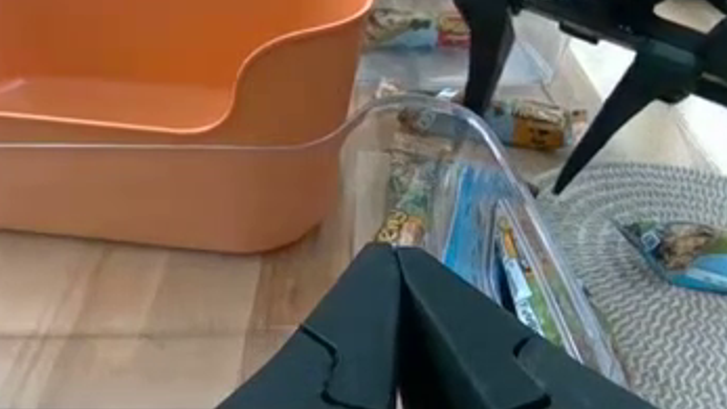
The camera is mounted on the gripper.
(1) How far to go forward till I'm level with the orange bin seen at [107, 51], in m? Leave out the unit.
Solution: 0.351
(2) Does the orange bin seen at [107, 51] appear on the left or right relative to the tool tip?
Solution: left
